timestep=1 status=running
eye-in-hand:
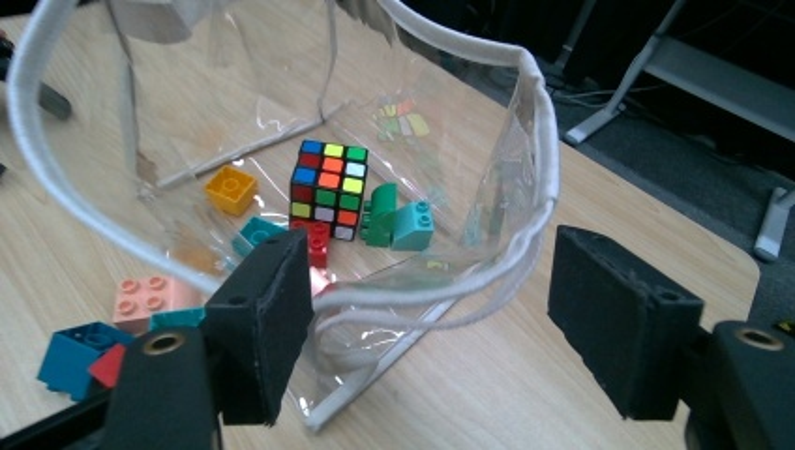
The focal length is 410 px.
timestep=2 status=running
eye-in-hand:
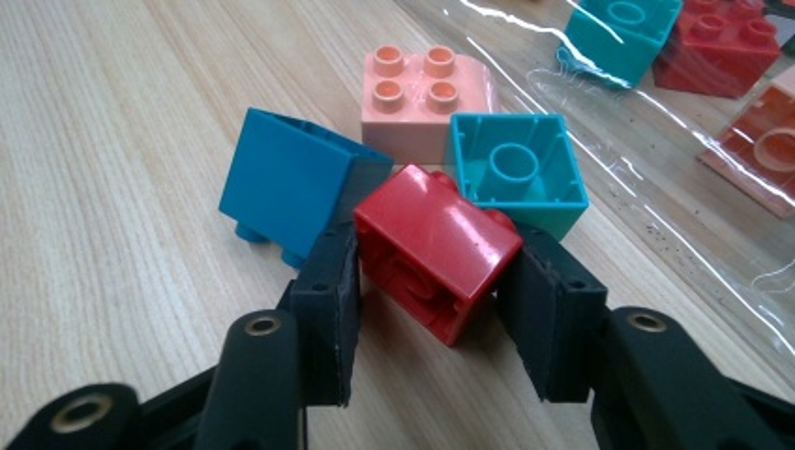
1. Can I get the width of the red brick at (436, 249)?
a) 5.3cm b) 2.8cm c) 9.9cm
b
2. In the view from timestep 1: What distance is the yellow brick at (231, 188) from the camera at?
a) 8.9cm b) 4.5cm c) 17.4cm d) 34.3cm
d
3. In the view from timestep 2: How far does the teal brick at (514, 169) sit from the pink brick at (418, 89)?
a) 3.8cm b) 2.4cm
a
